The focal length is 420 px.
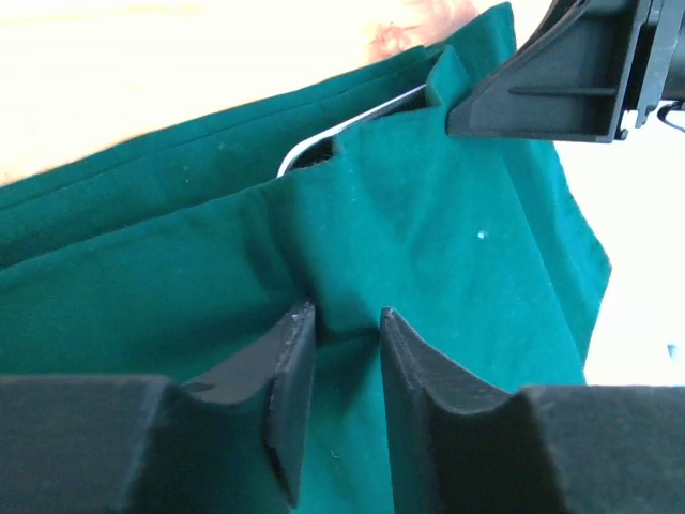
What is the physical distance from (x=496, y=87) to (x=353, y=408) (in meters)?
0.177

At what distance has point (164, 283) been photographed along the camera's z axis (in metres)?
0.144

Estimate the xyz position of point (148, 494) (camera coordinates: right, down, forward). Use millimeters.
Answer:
(-15, 18, 31)

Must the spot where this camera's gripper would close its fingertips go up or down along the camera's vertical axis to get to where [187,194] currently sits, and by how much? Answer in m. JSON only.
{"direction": "up", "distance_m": 0.044}

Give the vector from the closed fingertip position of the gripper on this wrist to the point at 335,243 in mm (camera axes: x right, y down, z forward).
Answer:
(-5, -25, 15)

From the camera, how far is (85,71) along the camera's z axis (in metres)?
0.148

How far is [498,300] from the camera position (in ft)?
0.806

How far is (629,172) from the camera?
0.580 meters

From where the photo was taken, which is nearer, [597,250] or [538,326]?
[538,326]

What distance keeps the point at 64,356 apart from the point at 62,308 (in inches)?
0.57

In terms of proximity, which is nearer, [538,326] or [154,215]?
[154,215]

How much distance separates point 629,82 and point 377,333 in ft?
0.607

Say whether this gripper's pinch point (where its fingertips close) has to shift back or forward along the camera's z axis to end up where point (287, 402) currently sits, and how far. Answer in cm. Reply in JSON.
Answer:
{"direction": "back", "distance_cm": 7.8}

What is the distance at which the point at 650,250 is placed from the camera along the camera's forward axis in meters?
0.620

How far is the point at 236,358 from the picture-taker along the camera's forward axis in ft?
0.301

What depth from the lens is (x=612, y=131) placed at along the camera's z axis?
20.5 centimetres

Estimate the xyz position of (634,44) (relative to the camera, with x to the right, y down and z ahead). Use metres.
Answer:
(0.133, -0.101, 0.192)

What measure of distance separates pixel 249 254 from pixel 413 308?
8.4 centimetres

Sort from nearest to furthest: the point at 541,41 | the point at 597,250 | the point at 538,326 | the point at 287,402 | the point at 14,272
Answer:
the point at 287,402
the point at 14,272
the point at 541,41
the point at 538,326
the point at 597,250

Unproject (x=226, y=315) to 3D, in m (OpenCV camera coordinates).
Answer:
(-0.045, 0.020, 0.153)

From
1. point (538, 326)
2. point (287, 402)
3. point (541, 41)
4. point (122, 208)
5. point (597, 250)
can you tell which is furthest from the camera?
point (597, 250)

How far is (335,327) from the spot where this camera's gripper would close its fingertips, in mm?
17

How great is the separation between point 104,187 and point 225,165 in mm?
47

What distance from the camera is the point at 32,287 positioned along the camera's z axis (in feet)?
0.408

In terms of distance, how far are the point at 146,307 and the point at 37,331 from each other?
30 mm

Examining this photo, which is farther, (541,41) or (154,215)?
(541,41)

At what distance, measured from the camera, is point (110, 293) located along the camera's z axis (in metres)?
0.136
